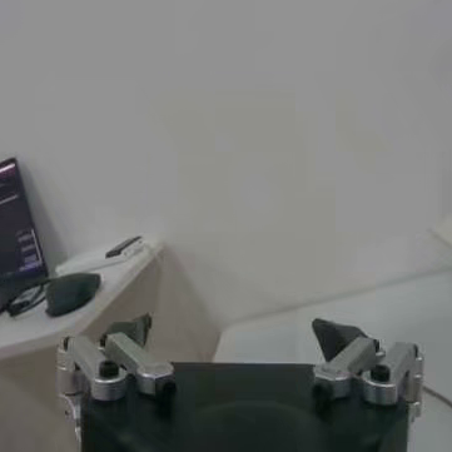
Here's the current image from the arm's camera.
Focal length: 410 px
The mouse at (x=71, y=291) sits 57 cm from the camera.
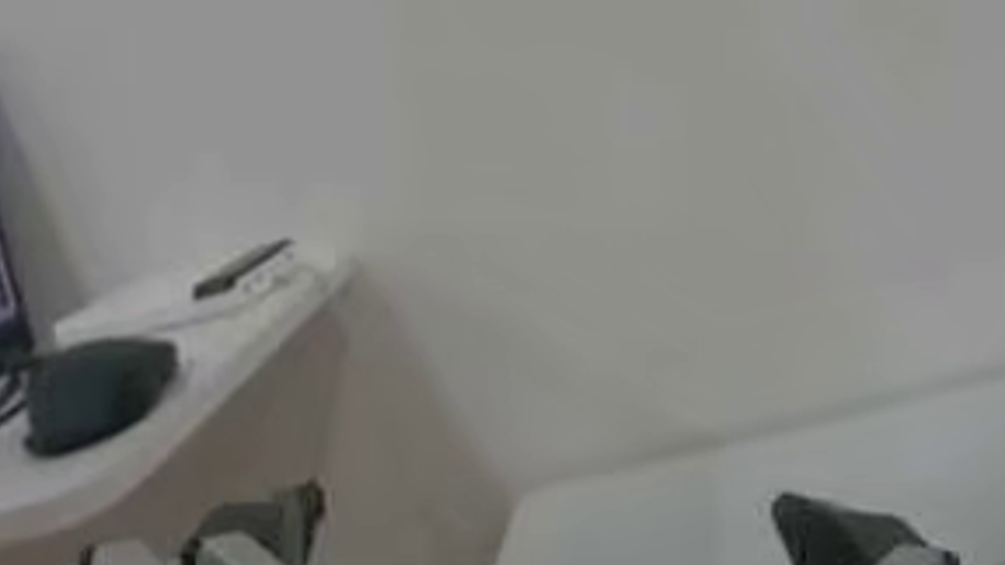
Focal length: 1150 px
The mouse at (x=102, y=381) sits 57 cm from the camera.
